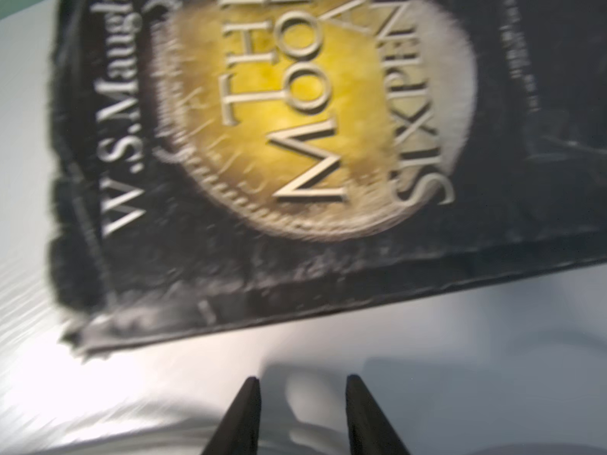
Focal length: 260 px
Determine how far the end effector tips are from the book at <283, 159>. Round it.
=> approx. 0.08 meters
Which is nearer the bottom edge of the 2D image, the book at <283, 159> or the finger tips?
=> the finger tips
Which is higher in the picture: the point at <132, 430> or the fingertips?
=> the fingertips
